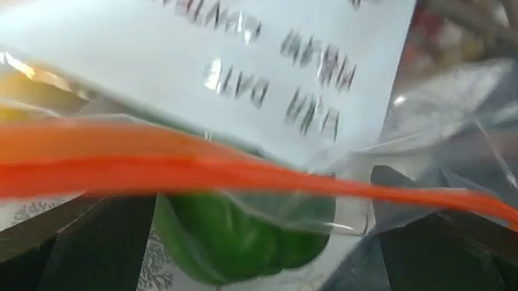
Q1. What's the distance from my viewpoint to the green pepper?
A1. That's 13.8 centimetres.

Q2. Determine the left-right offset of the green pepper from the fingertips.
A2. 1.4 centimetres to the left or so.

